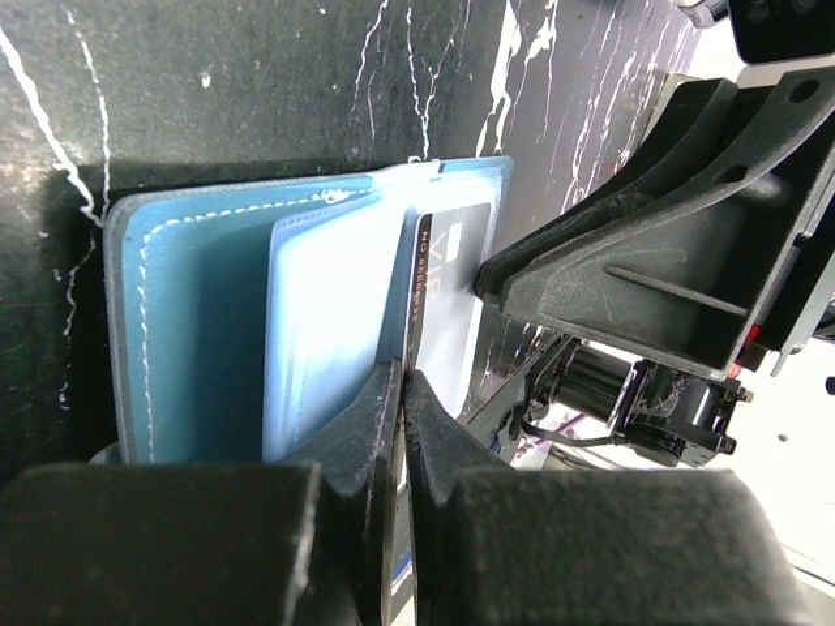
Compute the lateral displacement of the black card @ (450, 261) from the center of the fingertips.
Right: 1.4 centimeters.
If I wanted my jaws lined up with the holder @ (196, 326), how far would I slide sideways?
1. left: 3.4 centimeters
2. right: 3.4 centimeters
1
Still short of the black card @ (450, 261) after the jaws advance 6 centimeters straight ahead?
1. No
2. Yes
1
